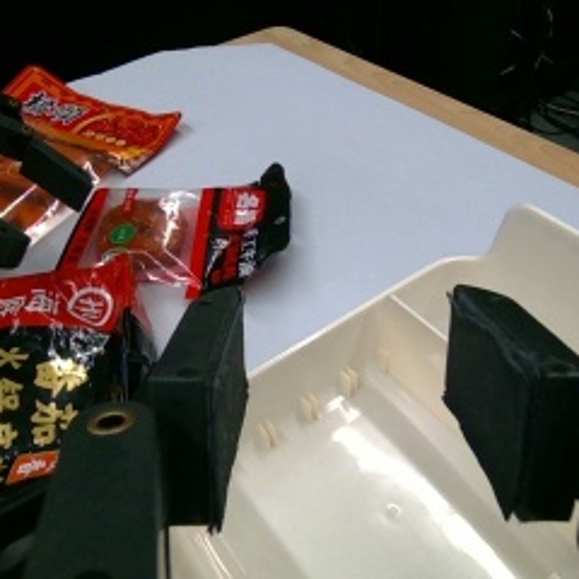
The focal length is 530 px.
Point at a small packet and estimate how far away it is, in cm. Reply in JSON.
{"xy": [199, 235], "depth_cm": 35.4}
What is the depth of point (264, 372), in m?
0.23
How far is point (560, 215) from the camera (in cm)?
37.5
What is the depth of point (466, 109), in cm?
52.2
